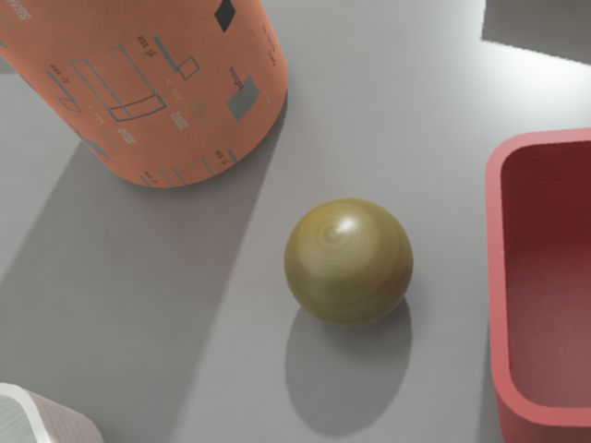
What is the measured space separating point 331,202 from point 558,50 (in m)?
0.110

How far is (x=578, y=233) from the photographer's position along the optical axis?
230 mm

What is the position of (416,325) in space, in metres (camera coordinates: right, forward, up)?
(0.038, 0.234, -0.033)

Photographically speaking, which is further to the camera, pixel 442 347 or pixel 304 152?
pixel 304 152

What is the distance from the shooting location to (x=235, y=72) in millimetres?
247

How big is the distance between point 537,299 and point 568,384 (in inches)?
1.05

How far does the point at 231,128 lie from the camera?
26.1cm

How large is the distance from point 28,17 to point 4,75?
156 millimetres

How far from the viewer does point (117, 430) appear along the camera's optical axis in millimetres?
246

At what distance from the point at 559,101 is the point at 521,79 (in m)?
0.016

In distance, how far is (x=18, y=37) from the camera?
0.680ft

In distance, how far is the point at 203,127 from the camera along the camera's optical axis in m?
0.253

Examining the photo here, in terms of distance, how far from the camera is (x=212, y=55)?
0.234 m

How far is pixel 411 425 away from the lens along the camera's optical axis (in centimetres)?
22.1

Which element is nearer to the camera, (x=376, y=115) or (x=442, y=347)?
(x=442, y=347)

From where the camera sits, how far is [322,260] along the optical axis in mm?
211

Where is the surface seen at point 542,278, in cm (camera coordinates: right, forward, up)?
(7.6, 22.7, -1.7)

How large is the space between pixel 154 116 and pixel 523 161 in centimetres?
11.6

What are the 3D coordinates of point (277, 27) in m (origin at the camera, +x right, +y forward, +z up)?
(-0.007, 0.308, 0.081)

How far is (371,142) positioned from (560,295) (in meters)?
0.087
